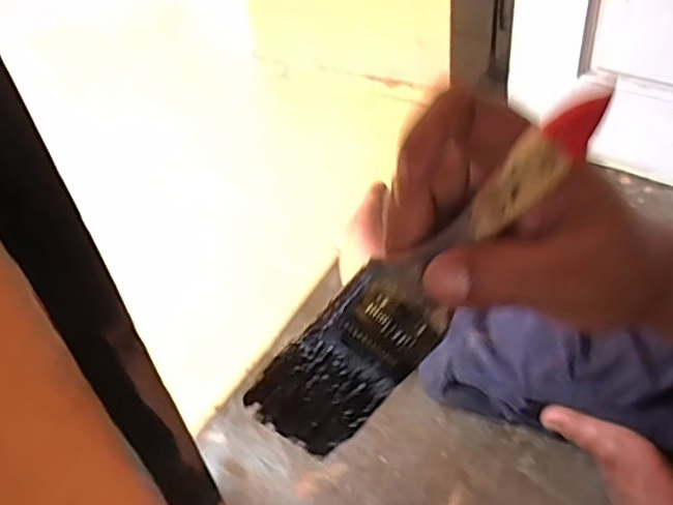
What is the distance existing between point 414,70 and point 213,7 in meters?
0.421

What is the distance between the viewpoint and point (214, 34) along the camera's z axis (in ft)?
4.157

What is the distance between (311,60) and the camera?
4.038ft

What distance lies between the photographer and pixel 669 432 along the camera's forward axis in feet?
1.703

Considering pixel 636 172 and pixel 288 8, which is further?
pixel 288 8

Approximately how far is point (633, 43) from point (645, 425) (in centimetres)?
47.9

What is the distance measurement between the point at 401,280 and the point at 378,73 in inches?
40.47

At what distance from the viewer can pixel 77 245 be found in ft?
1.082

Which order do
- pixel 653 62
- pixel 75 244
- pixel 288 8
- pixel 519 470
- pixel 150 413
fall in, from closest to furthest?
pixel 75 244, pixel 150 413, pixel 519 470, pixel 653 62, pixel 288 8

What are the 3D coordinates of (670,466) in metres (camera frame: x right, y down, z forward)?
(0.276, 0.177, 0.521)

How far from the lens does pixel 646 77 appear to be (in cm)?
77.8

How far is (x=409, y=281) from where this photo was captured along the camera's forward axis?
0.758 feet

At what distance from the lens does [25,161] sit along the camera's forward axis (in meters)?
0.290

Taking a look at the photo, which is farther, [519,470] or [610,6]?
[610,6]

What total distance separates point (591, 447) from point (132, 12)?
1.197 meters

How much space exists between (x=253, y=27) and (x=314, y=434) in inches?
44.17

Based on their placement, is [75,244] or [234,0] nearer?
[75,244]

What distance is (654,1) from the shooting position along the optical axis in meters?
0.723

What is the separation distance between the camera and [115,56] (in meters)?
1.333

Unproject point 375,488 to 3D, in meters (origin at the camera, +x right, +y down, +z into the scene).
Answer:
(0.037, 0.227, 0.604)

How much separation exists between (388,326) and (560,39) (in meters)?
0.722

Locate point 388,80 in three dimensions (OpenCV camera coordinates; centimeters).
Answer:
(9.8, -32.3, 118.3)

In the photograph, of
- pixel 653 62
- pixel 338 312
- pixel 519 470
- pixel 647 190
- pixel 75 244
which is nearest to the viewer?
pixel 338 312
